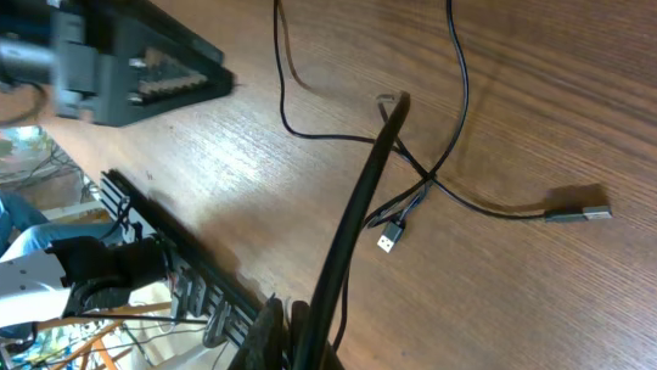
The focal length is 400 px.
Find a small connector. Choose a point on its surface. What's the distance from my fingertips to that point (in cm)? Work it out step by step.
Where the fingertips would meet: pixel (288, 319), depth ~ 9.5 cm
Small connector: pixel (394, 229), depth ~ 33.7 cm
Forward = object depth - fingertip depth = 33.7 - 9.5 = 24.2 cm
Right of the fingertips ~ 9.0 cm
Down from the fingertips ~ 1.2 cm
Distance = sqrt(forward**2 + right**2 + down**2) = sqrt(24.2**2 + 9.0**2 + 1.2**2) = 25.8 cm
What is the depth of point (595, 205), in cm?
24.6
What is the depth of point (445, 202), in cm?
30.8
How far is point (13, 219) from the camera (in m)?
1.690
